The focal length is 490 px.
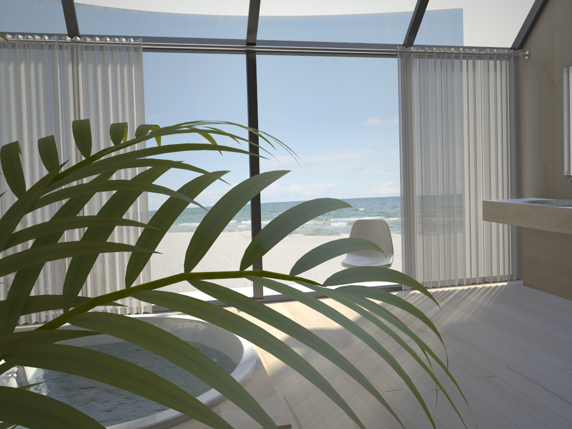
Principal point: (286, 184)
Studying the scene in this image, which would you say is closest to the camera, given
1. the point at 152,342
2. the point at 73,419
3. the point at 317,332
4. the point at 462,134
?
the point at 73,419

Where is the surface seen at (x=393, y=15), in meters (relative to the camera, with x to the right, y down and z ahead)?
(3.11, -4.90, 14.29)

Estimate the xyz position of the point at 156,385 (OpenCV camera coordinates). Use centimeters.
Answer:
(-6, 9, 23)

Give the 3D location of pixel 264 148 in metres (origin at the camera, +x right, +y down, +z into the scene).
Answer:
(-0.63, -1.06, 14.39)

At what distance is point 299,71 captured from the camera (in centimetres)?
1440

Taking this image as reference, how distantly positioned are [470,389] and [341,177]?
12.2m

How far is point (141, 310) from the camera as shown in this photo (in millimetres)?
3730

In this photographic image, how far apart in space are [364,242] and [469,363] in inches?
103

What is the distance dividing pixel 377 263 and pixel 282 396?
1.52 m

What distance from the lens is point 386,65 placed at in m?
14.4

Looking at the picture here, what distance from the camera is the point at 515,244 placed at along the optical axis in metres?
4.45

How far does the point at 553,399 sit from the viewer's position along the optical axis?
228 cm

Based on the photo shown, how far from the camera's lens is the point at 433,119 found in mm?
4255

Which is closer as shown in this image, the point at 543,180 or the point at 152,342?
the point at 152,342

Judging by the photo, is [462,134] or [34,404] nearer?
[34,404]

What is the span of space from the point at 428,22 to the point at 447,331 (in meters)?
12.7

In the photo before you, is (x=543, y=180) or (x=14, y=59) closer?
(x=14, y=59)

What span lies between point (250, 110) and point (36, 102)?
1586mm

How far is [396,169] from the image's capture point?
47.3ft

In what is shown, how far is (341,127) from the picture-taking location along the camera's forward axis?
1447cm

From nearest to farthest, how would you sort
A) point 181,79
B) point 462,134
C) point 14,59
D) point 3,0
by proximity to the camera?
point 14,59 → point 462,134 → point 3,0 → point 181,79

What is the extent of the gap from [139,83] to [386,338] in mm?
2532

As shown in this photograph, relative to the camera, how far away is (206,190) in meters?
14.1
